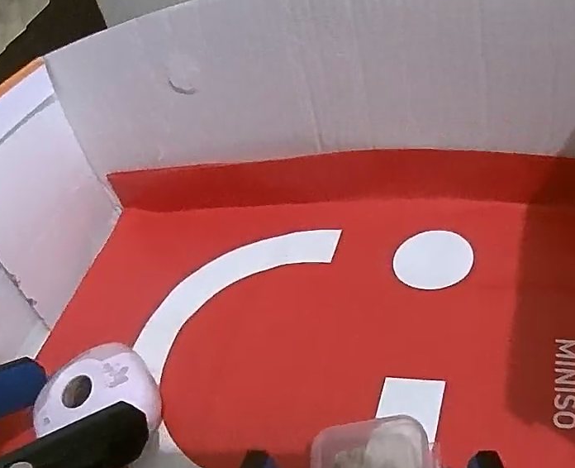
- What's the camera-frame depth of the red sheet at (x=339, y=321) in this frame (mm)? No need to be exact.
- ~188 mm
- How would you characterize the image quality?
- The image is somewhat soft and grainy, although the main shapes remain clearly discernible.
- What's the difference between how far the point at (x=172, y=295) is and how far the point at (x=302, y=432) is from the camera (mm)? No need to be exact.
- ~70 mm
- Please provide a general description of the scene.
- The view looks down on a bright red surface printed with white shapes, including a curved band and an oval, with the word MINISO at the right edge. White cardboard-like walls rise along the back and left side. A pale pink rounded object with a dark round spot lies at the lower left, and a translucent item with whitish contents is at the bottom edge.
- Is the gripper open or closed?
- The gripper appears to be open.
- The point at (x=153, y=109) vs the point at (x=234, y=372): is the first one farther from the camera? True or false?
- True
